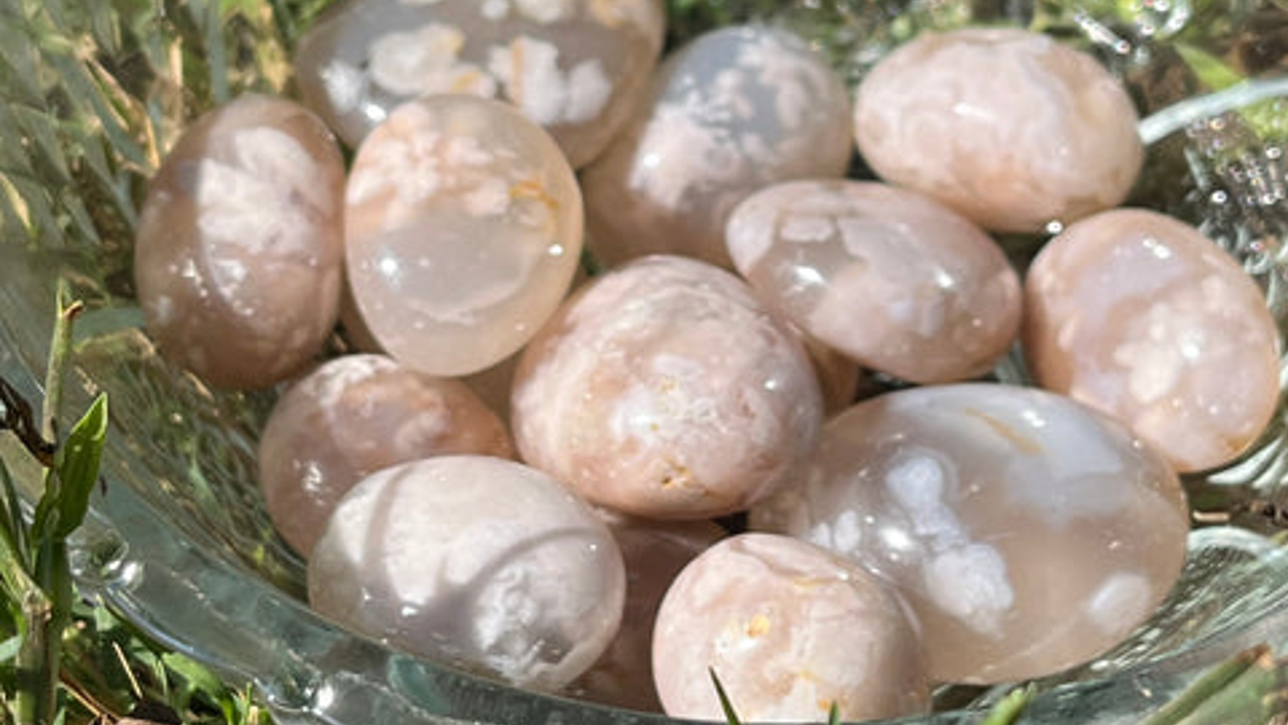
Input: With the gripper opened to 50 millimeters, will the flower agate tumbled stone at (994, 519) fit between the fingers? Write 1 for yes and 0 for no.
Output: 1
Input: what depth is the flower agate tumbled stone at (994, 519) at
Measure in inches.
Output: About 11.3 inches
